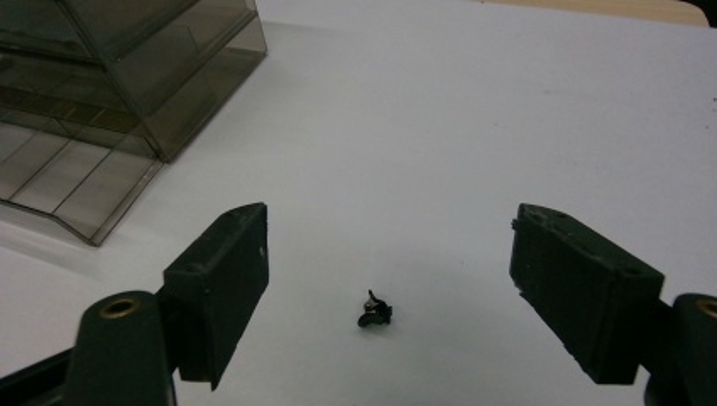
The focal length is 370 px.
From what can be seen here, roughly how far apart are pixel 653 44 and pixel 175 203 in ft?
1.196

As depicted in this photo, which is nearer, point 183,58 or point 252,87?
point 183,58

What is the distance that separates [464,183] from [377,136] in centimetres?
6.4

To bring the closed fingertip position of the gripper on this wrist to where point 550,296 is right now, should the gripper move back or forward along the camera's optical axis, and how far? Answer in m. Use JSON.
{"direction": "back", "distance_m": 0.031}

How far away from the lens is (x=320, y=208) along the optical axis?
0.672 ft

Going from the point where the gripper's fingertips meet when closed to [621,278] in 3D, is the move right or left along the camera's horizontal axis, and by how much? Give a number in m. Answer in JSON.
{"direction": "right", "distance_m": 0.037}

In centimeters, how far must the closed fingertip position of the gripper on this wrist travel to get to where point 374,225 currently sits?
8.4

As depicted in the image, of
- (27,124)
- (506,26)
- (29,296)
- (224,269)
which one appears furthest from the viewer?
(506,26)

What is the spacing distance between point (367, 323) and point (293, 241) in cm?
6.0

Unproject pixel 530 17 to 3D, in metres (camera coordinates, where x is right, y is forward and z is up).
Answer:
(0.150, 0.317, 0.161)

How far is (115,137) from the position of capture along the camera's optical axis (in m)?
0.230

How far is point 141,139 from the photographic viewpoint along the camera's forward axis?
219 millimetres

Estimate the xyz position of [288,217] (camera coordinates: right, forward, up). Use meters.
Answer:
(-0.038, 0.203, -0.008)

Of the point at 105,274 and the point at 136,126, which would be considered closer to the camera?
the point at 105,274

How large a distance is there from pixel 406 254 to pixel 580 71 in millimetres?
203

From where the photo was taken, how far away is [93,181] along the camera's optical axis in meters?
0.226

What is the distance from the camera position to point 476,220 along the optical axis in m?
0.195

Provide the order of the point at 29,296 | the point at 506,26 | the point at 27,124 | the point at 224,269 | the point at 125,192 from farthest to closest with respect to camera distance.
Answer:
the point at 506,26, the point at 27,124, the point at 125,192, the point at 29,296, the point at 224,269

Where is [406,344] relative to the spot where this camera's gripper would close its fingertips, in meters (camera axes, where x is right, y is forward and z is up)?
(0.012, 0.046, -0.055)

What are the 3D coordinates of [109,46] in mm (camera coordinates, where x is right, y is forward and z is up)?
(-120, 175, 75)

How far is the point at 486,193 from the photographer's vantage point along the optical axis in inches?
8.08

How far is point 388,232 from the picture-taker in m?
0.193

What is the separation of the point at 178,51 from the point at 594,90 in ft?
0.898

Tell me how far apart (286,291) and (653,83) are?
0.284 m

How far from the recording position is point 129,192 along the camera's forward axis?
21.9cm

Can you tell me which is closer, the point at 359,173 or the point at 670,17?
the point at 359,173

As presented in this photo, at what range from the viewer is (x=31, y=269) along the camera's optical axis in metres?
0.191
